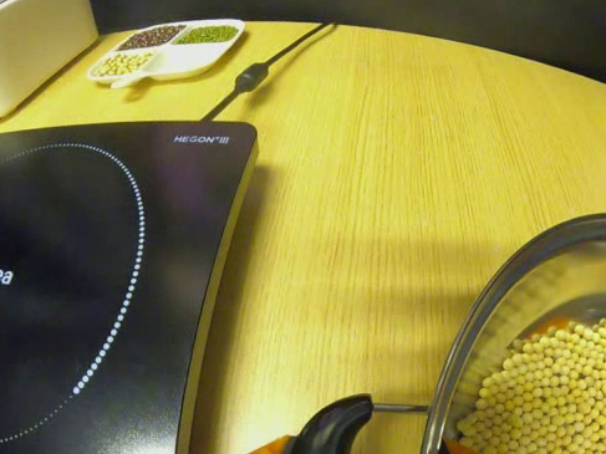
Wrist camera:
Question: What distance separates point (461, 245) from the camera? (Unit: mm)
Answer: about 230 millimeters

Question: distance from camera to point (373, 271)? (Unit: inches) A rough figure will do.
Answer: about 9 inches

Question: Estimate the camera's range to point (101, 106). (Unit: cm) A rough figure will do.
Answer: about 33 centimeters

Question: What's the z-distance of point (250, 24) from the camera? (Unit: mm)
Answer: about 434 millimeters

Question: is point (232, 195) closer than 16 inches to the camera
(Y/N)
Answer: Y

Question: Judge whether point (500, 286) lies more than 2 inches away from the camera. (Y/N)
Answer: Y

